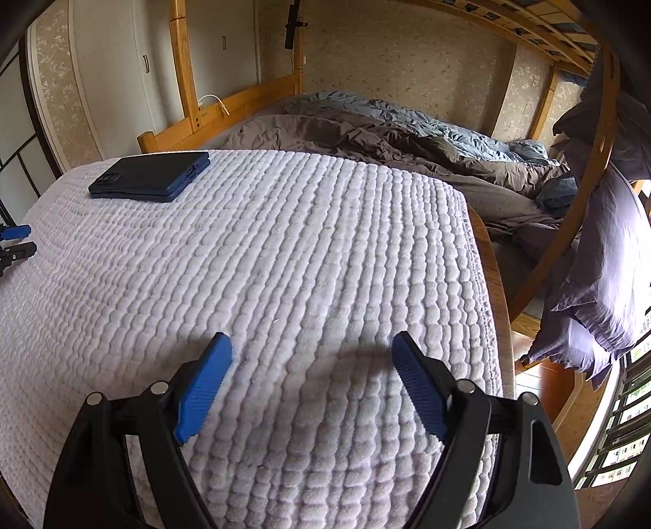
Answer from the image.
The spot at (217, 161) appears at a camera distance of 9.0 inches.
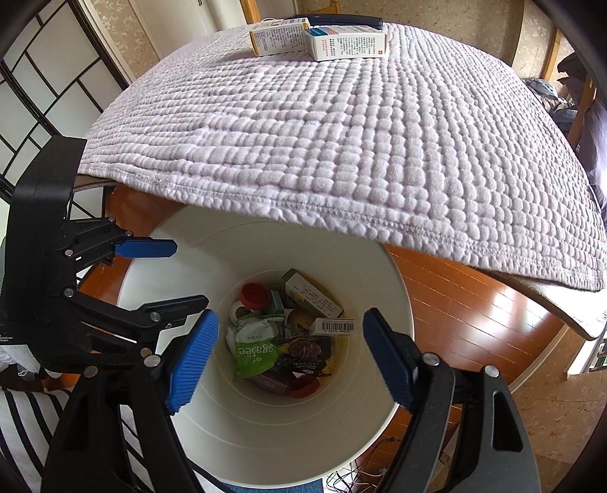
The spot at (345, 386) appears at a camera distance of 9.4 inches.
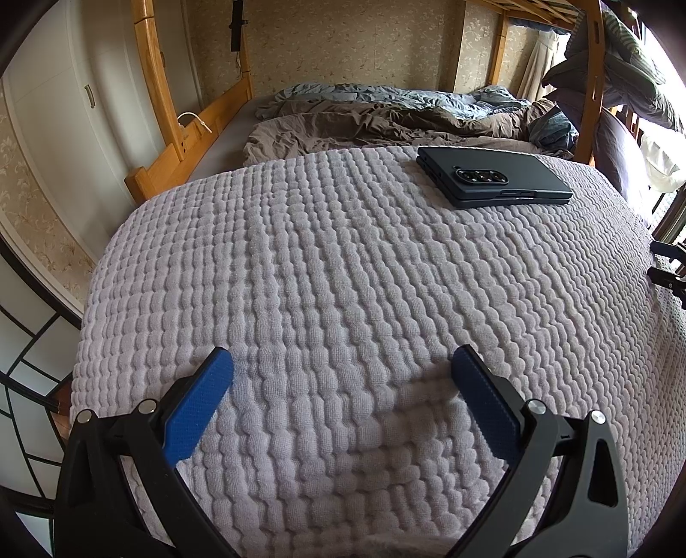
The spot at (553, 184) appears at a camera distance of 7.1 inches.
